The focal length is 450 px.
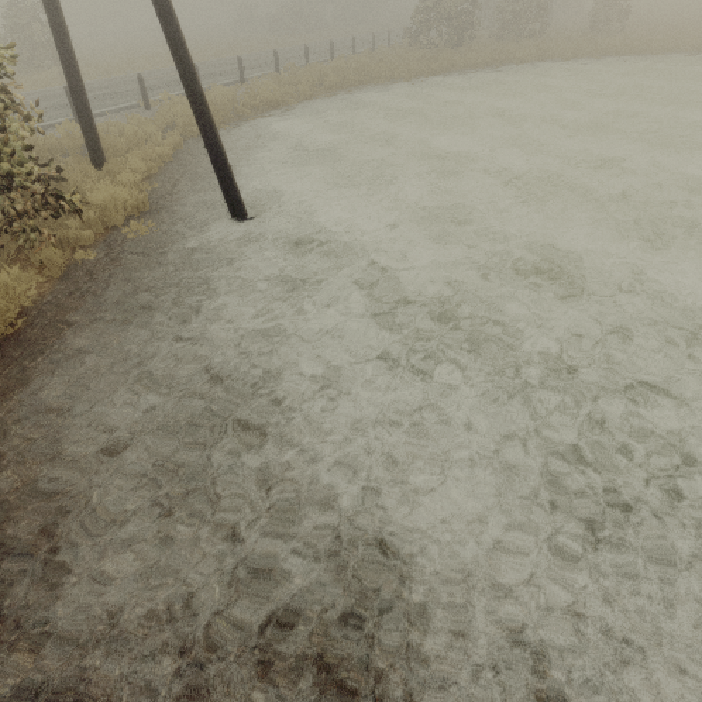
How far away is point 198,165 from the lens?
9.84 m

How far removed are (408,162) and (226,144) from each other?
4.85 metres

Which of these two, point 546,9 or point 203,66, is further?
point 546,9

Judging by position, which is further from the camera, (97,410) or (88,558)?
(97,410)

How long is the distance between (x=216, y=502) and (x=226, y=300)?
2815 millimetres

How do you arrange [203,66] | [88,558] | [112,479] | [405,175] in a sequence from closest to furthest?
[88,558]
[112,479]
[405,175]
[203,66]

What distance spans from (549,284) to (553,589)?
3.99m

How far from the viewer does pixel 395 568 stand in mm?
3013

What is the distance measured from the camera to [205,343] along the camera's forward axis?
481cm

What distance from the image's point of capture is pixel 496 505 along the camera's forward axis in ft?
11.2

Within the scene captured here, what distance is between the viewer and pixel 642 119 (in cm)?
1300

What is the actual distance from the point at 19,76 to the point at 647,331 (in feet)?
86.3

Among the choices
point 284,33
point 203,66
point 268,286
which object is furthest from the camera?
point 284,33

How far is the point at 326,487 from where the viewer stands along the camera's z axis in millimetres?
3473

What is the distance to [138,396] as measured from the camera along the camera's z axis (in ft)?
13.6

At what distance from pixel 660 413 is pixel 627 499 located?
1.12m

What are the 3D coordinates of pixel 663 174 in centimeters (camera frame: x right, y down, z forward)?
(627, -360, 929)

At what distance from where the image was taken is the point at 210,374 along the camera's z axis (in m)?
4.42

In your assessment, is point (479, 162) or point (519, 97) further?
point (519, 97)

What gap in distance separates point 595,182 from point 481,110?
22.9 ft

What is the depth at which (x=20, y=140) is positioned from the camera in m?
5.13

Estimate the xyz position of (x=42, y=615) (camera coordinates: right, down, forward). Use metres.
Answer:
(-1.86, 1.59, 2.71)
